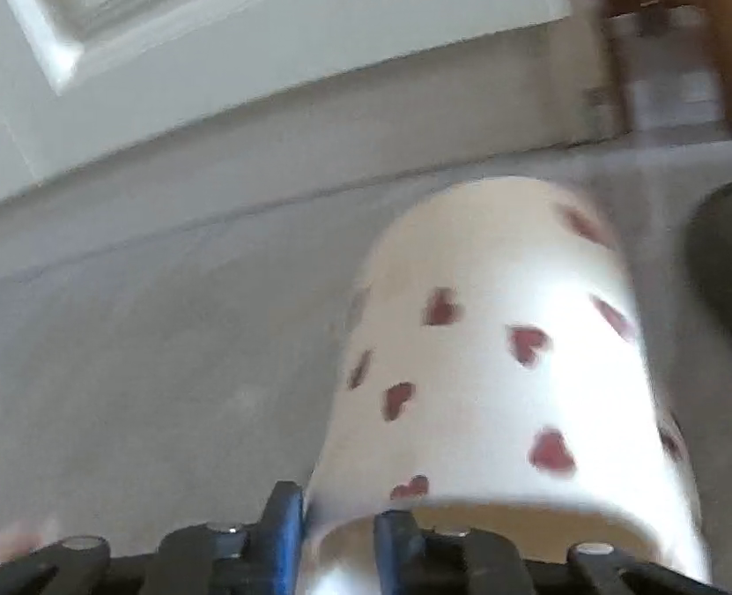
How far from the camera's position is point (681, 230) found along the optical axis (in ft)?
0.94

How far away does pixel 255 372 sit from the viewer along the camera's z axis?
307mm

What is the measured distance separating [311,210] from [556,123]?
171 millimetres

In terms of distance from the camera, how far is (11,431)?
345 millimetres

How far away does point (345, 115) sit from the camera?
0.42m

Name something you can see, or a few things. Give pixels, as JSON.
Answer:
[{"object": "cream heart-print slide", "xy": [493, 396]}]

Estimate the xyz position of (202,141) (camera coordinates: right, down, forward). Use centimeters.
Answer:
(-11.7, -11.3, 45.4)

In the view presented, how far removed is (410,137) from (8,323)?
0.35 meters

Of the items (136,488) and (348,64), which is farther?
(348,64)

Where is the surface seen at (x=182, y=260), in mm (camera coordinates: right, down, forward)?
(-128, -27, 448)

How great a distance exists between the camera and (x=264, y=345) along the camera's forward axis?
324 mm

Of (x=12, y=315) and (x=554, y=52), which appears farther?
(x=12, y=315)

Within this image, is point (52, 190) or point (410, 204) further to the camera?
point (52, 190)

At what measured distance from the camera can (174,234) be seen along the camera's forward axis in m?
0.49

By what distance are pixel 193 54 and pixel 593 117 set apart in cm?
25.8

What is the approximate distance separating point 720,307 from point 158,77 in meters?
0.36

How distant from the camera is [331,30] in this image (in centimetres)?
37.2

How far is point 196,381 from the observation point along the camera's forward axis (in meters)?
0.32
